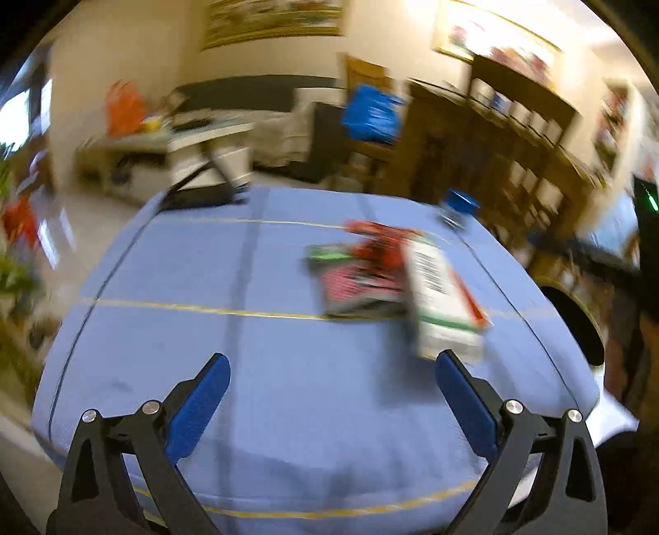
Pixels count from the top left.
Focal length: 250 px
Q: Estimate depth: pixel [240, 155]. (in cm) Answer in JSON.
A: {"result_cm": 132.7}
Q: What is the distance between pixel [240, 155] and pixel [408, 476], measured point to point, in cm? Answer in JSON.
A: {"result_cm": 162.3}
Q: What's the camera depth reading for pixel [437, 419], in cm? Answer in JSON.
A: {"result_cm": 15.8}
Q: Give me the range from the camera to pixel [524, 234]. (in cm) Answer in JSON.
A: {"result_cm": 74.2}
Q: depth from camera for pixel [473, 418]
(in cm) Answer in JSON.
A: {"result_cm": 6.8}
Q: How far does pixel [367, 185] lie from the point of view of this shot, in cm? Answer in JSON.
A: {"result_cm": 169.6}
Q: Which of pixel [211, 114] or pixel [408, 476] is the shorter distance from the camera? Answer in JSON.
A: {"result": "pixel [408, 476]"}
